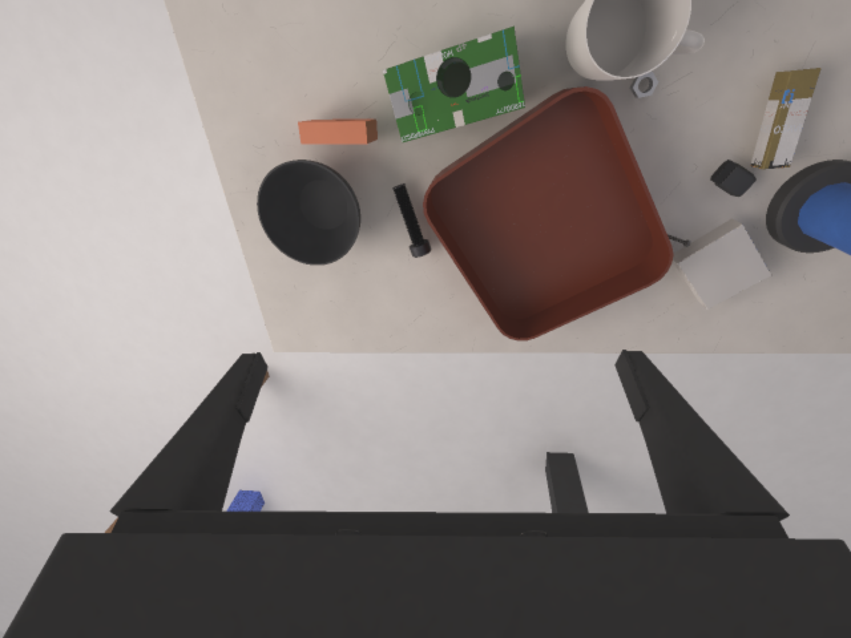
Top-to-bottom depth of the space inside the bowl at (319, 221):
49 millimeters
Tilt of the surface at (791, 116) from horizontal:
0 deg
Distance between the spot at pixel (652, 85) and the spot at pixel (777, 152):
134 millimeters
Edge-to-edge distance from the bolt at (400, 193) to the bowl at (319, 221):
40 millimeters
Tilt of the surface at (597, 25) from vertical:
90 deg
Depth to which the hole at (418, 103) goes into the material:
4 millimeters
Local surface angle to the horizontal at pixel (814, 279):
0 deg
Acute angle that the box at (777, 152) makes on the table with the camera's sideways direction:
84 deg
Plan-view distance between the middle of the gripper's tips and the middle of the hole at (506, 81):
82 millimeters
